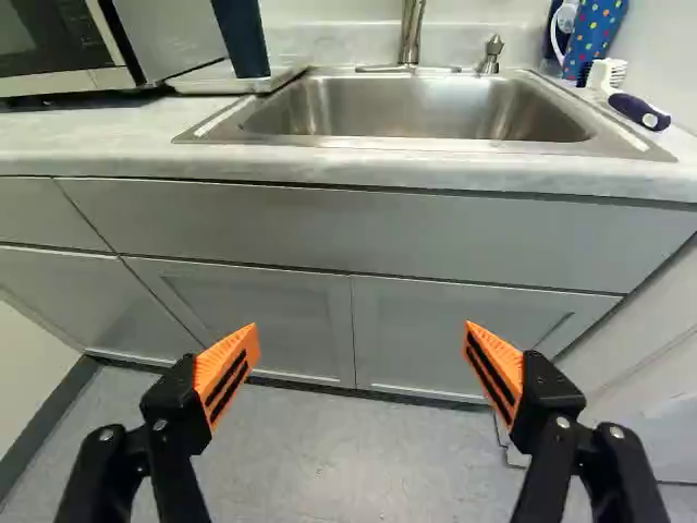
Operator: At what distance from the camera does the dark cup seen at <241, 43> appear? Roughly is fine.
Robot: roughly 47 centimeters
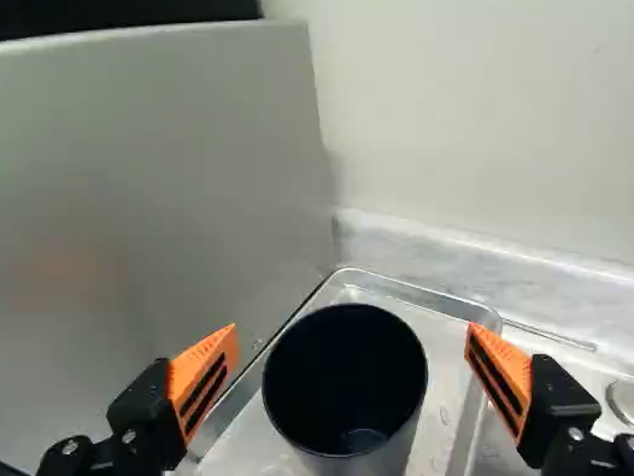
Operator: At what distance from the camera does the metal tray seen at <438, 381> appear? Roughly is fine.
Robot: roughly 29 centimeters
